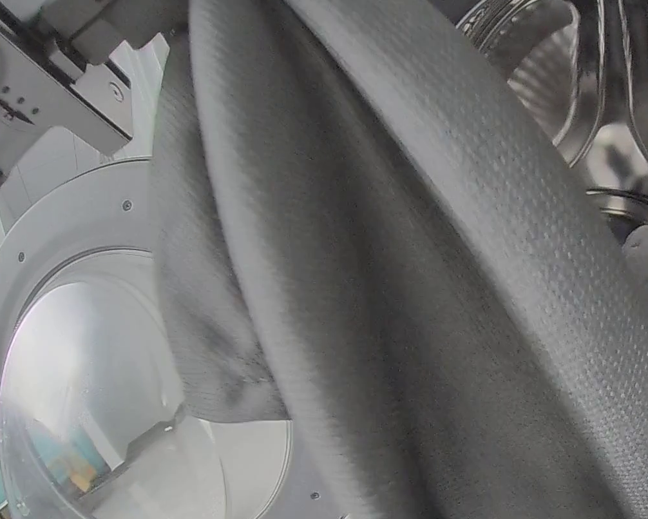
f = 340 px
I want to know how far point (633,254) is from the camera.
a) 198 millimetres b) 428 millimetres c) 91 millimetres
a
I want to know how far point (256,447) is from the camera.
a) 468 millimetres b) 274 millimetres
b
I want to know how far point (175,478) is from the camera.
a) 450 millimetres b) 279 millimetres
b
I want to know how far point (134,191) is from the camera.
a) 286 millimetres b) 172 millimetres
a
I want to know how far point (142,420) is from the camera.
a) 1214 millimetres b) 584 millimetres c) 281 millimetres
c
I want to know how far point (578,103) is from the camera.
a) 675 millimetres b) 322 millimetres
b
Length of the straight line joining point (141,485) and point (633,254)?
a) 117 millimetres b) 242 millimetres c) 502 millimetres d) 1040 millimetres
c
Based on this photo, what's the distance between point (578,103) and point (142,420)?
a) 2856 millimetres b) 575 millimetres c) 981 millimetres d) 1674 millimetres
b
